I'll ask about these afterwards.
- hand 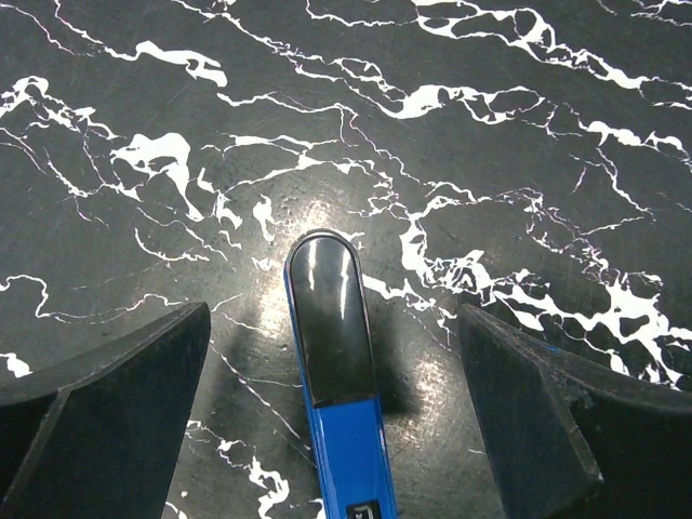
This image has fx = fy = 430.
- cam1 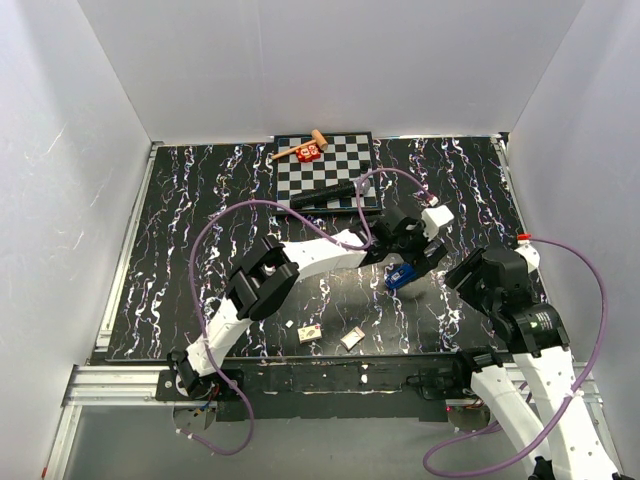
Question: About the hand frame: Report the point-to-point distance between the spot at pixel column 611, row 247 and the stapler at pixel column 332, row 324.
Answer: 16.5 centimeters

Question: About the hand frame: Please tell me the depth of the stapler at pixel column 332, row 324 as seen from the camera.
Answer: 15.1 centimeters

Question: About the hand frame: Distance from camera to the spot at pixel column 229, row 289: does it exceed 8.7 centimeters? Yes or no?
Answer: yes

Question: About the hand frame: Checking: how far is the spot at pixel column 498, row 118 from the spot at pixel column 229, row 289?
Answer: 16.8 centimeters

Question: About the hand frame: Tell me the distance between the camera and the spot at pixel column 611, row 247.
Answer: 22.1 centimeters

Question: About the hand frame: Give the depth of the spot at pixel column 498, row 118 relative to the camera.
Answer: 22.8 centimeters

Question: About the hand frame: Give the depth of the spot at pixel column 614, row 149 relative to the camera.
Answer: 22.8 centimeters

